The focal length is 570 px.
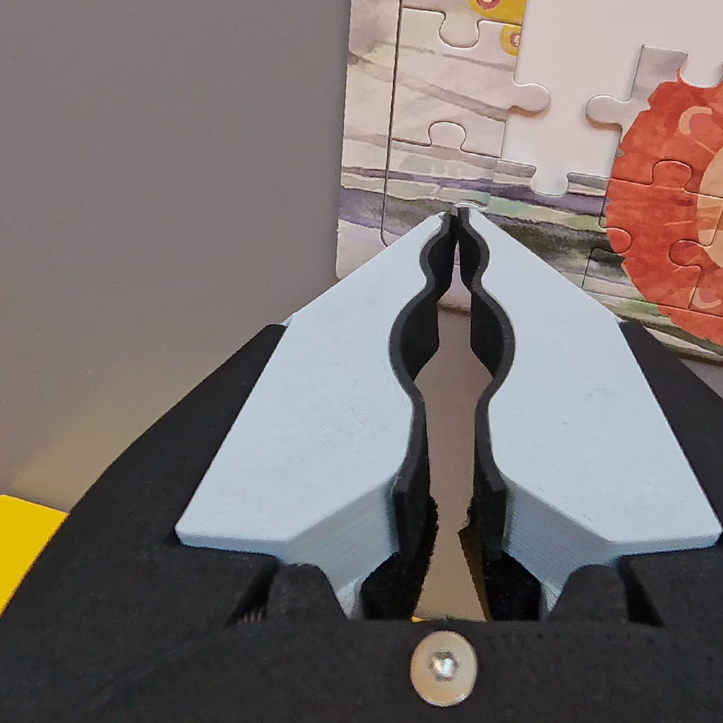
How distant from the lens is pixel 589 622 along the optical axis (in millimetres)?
58

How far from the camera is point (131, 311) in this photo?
8.58 inches

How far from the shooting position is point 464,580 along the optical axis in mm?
240

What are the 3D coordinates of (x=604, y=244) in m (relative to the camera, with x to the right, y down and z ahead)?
(0.070, -0.034, 0.151)

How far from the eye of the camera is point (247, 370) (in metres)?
0.09

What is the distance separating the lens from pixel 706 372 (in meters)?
0.16

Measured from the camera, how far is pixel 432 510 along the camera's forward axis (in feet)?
0.73

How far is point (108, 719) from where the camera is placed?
0.06 metres

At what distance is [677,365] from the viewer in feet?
0.27

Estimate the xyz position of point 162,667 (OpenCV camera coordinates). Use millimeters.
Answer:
(-16, 26, 59)

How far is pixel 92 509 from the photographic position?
7.8 centimetres
